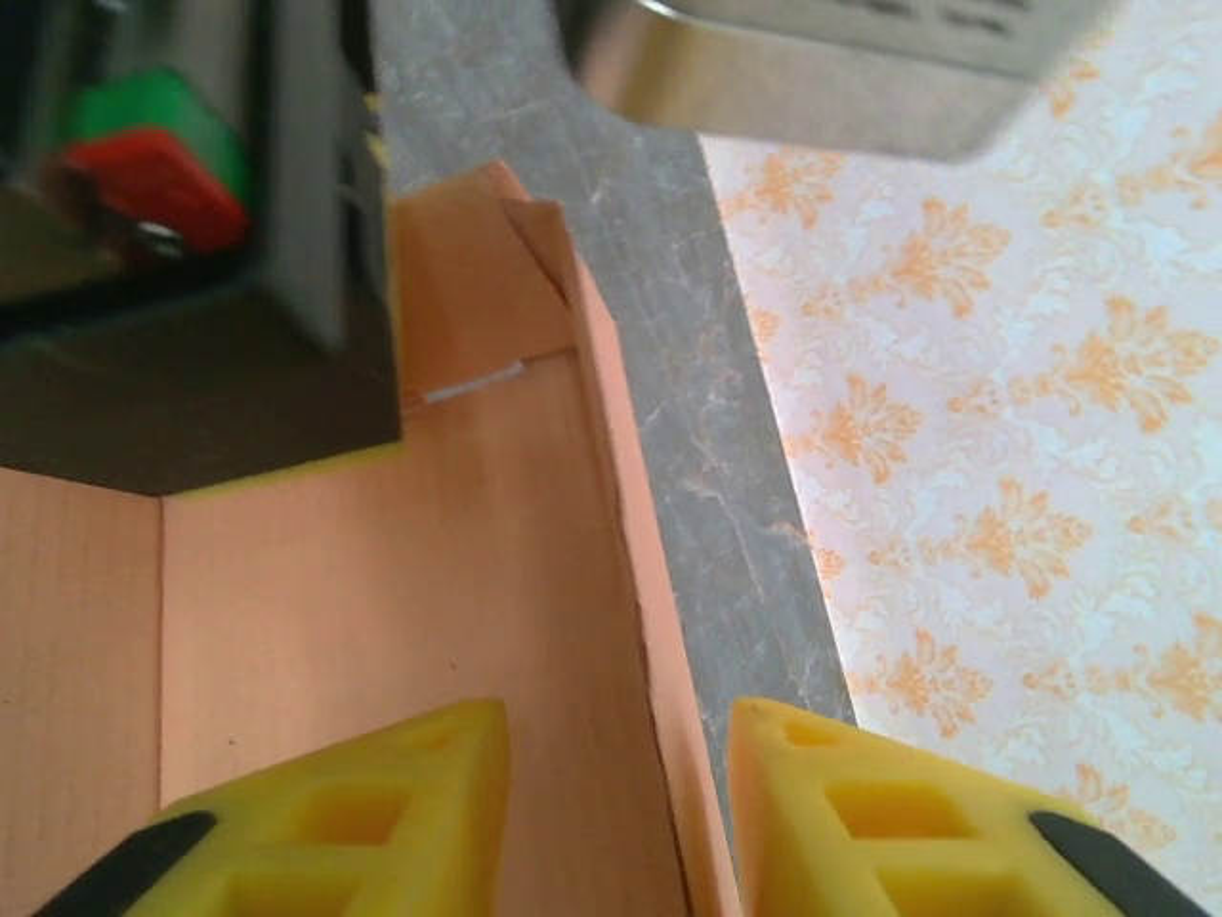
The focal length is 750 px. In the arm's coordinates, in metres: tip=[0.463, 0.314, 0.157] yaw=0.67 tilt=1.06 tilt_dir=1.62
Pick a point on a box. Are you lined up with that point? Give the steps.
Box: at (201, 639)
Spot straight below the gripper: (222, 724)
Offset right in the picture ≈ -0.025 m
Offset up in the picture ≈ 0.015 m
Picture right, in the arm's axes = (cos(yaw), sin(yaw)) = (cos(0.67), sin(0.67)) = (0.784, 0.621)
Picture up, in the arm's axes = (-sin(yaw), cos(yaw)) = (-0.621, 0.784)
Move = offset right × picture right + offset up × picture up = -0.025 × (0.784, 0.621) + 0.015 × (-0.621, 0.784) = (-0.029, -0.004) m
Goal = tip + move = (0.463, 0.314) + (-0.029, -0.004) = (0.434, 0.310) m
Distance to move = √((-0.029)² + (-0.004)²) = 0.029 m
Lined up (within 0.02 m)? 0.029 ≥ 0.02, so no
